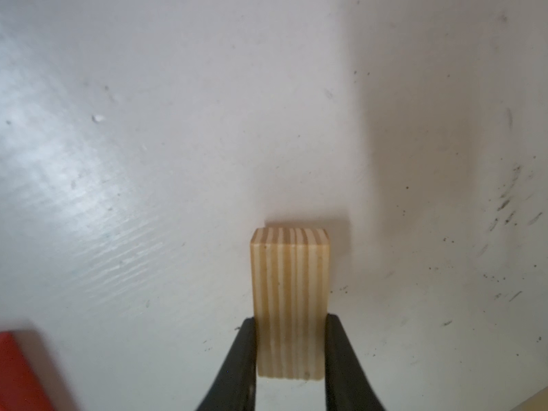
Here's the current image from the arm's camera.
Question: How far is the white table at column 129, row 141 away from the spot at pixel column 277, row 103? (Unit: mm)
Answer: 58 millimetres

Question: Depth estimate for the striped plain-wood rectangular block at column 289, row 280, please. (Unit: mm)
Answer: 90 millimetres

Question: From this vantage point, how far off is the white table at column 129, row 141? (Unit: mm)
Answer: 86 millimetres

